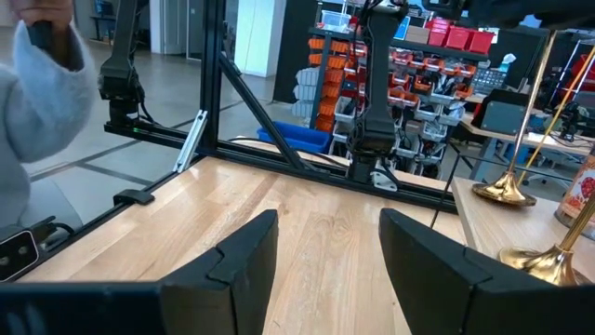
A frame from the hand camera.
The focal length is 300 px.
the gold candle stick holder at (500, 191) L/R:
Right
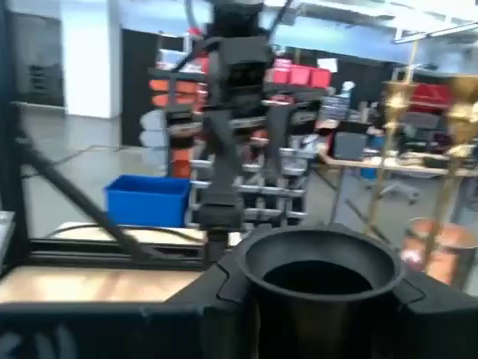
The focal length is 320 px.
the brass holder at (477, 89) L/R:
Right
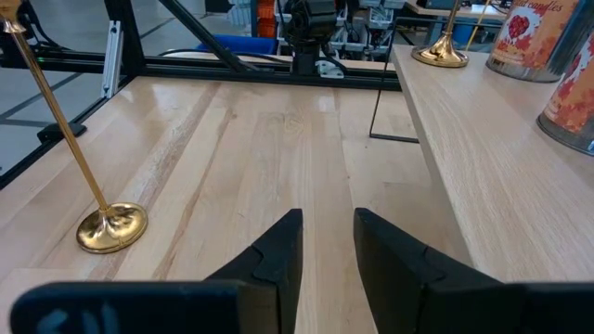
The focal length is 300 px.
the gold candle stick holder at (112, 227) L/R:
Left
